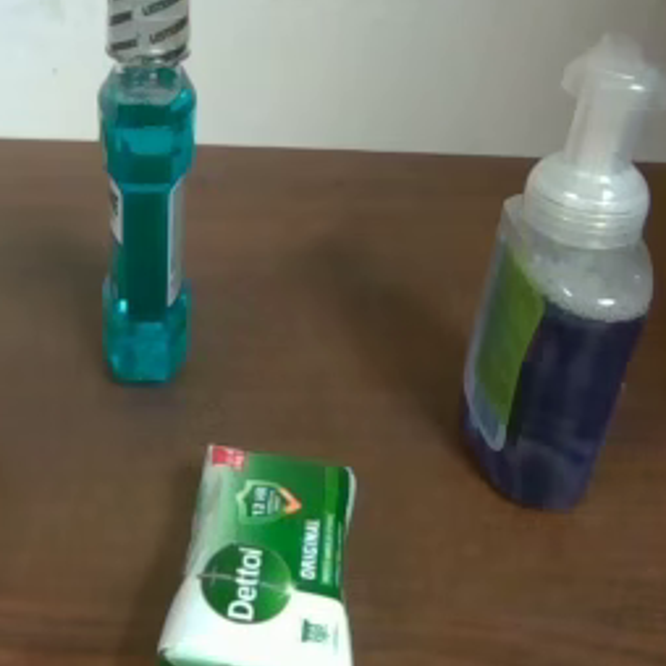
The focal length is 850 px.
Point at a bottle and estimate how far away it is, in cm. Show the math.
Location: (570, 281)
Endpoints: (496, 252), (651, 290)
Size in pixels = √((651 - 496)² + (290 - 252)²) = 160 px
True size ≈ 5.5 cm
Distance = focal length × true size / size in pixels = 850 × 5.5 / 160 = 29.2 cm
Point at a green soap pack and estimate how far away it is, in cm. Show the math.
Location: (255, 641)
Endpoints: (188, 569), (341, 595)
Size in pixels = √((341 - 188)² + (595 - 569)²) = 155 px
True size ≈ 4.7 cm
Distance = focal length × true size / size in pixels = 850 × 4.7 / 155 = 25.8 cm
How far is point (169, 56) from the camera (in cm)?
32.7
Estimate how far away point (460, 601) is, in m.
0.29
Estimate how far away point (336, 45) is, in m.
0.60
